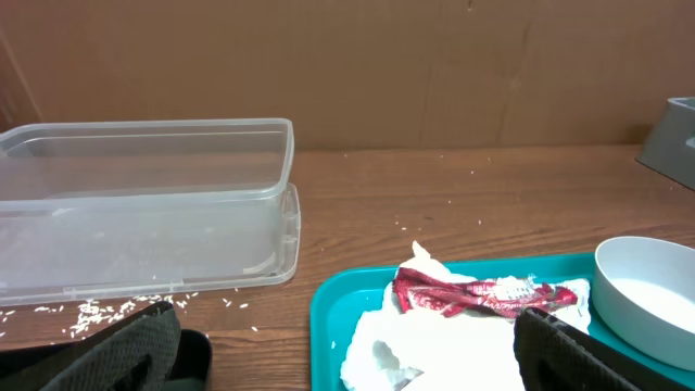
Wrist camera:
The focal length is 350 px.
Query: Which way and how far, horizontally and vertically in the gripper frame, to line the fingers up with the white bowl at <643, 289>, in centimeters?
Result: Move the gripper 27.5 cm right and 14.9 cm down.
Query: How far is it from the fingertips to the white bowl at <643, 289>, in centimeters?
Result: 36.3 cm away.
